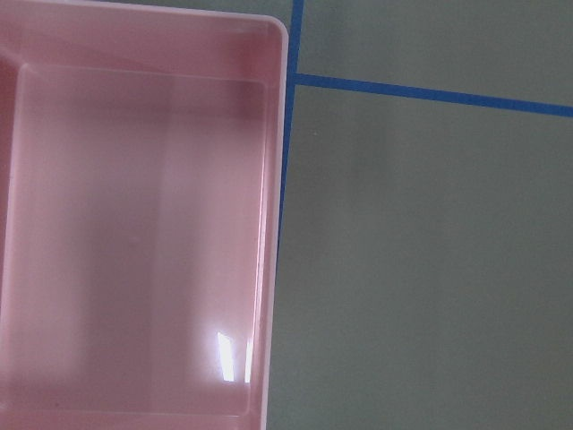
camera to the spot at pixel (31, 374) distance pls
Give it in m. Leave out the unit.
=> 0.362
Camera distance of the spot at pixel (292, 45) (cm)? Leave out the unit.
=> 38.5
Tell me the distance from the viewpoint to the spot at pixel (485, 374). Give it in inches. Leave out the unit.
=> 15.4
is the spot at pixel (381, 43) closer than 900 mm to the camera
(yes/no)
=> yes
